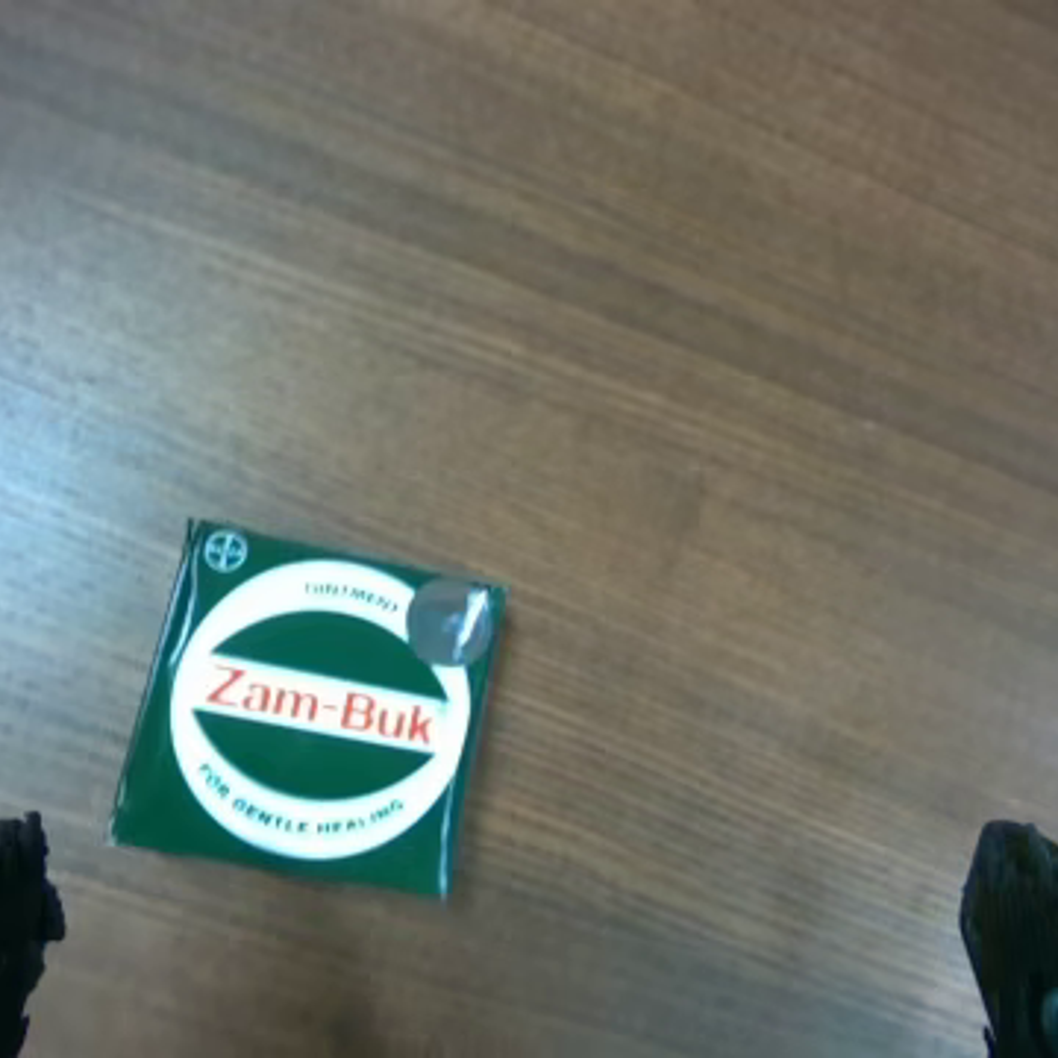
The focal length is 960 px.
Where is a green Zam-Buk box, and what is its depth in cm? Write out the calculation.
Pixel: (312, 709)
Edges: (150, 680), (475, 748)
Apparent span = sqrt((475 - 150)^2 + (748 - 680)^2) = 332 px
Real span: about 6.3 cm
Depth = focal length * real span / apparent span = 960 * 6.3 / 332 = 18.2 cm
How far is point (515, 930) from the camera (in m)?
0.208
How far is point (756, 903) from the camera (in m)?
0.222
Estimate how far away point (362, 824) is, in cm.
18.0
